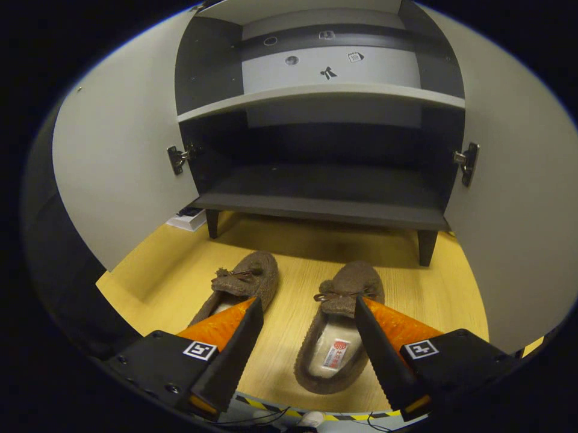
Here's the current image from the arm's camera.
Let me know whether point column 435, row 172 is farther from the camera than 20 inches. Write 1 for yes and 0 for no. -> 0
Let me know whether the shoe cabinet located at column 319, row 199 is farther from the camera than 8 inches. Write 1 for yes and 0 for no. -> 1
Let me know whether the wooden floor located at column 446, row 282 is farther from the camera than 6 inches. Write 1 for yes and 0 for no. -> 1
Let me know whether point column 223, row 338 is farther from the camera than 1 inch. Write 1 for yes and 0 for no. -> 1
